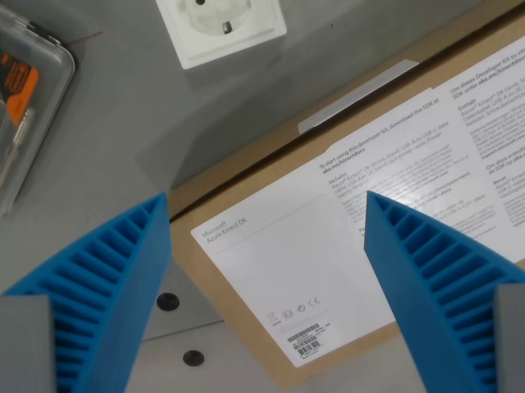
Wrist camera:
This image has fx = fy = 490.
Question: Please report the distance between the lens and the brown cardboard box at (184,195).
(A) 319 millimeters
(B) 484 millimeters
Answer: A

